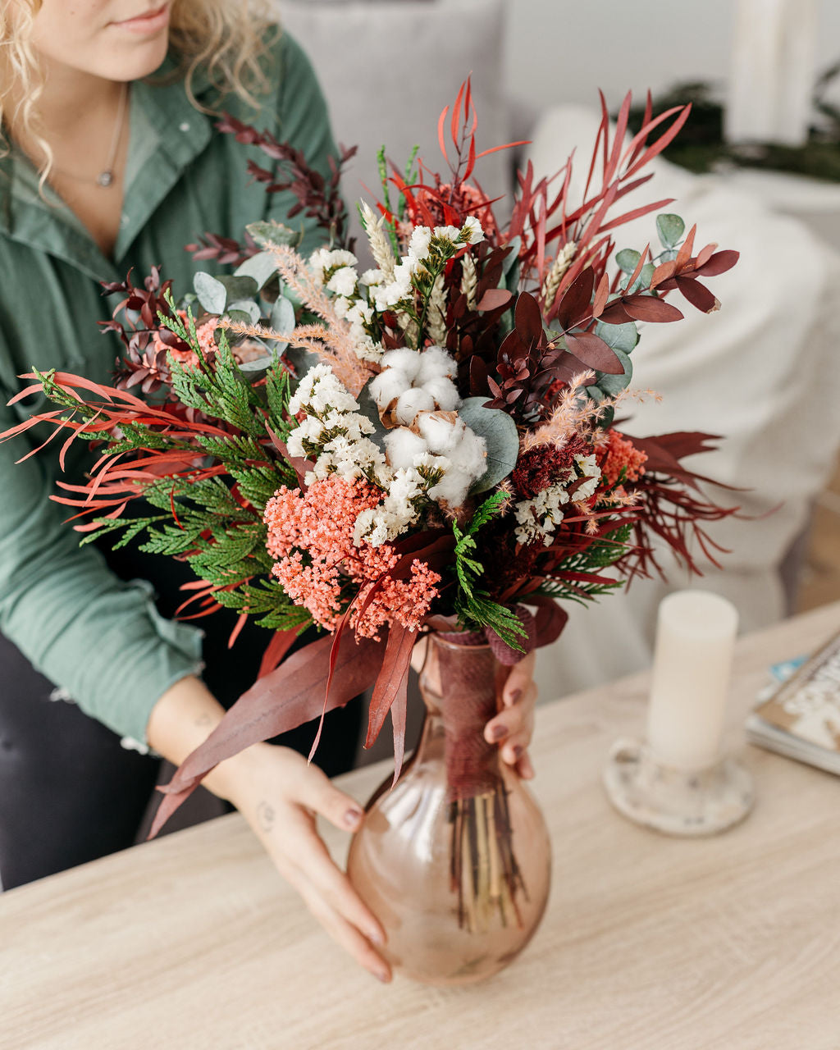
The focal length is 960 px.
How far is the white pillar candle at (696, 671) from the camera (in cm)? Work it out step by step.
Edges: (702, 590), (683, 772)
True size ≈ 14.3 cm
Size in pixels = √((702 - 683)² + (772 - 590)²) = 183 px
Distance from the camera = focal length · true size / size in pixels = 960 · 14.3 / 183 = 75.0 cm
